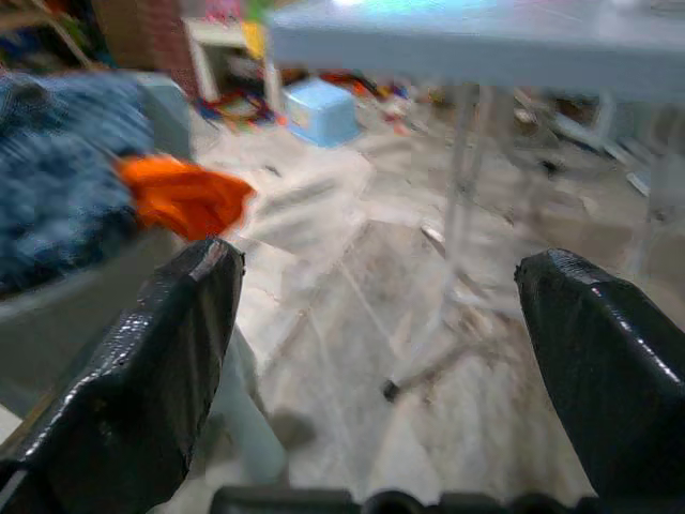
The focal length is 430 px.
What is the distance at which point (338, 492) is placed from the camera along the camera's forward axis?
0.05 m

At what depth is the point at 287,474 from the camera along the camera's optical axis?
0.81 metres

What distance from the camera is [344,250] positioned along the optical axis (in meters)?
1.30

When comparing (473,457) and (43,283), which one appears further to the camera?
(473,457)

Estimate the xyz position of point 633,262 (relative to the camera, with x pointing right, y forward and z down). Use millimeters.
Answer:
(557, 831, 21)

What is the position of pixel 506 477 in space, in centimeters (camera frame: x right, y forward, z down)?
(30.4, 79.9, 41.2)

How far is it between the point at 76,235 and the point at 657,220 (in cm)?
89.9

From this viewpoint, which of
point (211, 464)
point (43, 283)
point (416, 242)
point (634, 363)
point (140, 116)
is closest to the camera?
point (634, 363)

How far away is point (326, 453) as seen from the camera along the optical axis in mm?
836

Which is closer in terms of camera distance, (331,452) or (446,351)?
(331,452)

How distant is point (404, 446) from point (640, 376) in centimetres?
86.4

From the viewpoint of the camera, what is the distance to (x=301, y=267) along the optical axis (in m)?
1.25

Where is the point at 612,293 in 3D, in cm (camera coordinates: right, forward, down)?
(4.6, 7.4, 0.7)

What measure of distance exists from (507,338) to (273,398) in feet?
1.80

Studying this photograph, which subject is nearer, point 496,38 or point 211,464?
point 496,38

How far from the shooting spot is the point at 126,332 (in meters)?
0.06

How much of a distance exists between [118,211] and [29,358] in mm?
149

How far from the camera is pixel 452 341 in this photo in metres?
1.02

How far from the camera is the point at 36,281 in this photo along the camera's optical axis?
0.36 meters

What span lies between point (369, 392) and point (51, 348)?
66.3 cm

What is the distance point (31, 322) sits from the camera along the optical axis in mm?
360

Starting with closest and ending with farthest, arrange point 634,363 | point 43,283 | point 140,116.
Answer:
point 634,363 < point 43,283 < point 140,116

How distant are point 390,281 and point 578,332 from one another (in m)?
1.12
